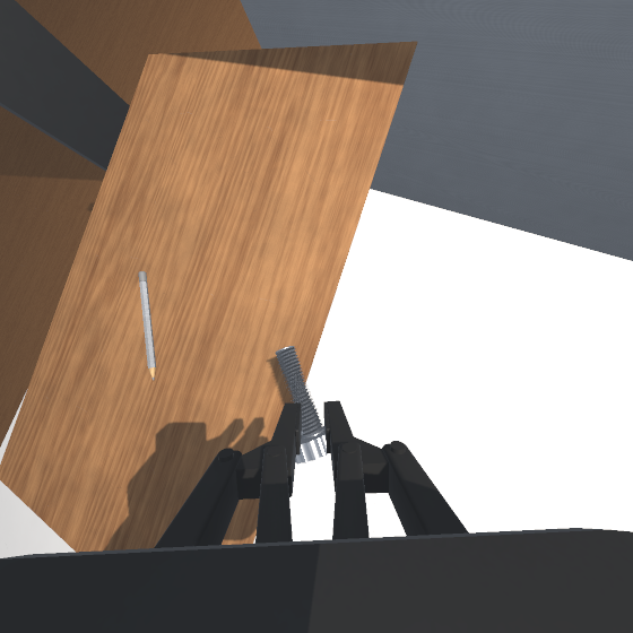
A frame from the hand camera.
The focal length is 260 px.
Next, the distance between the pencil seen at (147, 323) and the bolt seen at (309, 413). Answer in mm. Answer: About 235 millimeters.
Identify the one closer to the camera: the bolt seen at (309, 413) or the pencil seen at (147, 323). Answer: The bolt.
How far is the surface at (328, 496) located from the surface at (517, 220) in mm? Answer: About 726 millimeters.
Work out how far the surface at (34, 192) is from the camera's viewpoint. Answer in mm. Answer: About 1727 millimeters.
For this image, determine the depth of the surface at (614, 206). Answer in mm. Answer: About 471 millimeters.
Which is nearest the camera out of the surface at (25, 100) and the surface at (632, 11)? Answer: The surface at (632, 11).
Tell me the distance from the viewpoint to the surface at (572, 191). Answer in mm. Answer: About 481 millimeters.
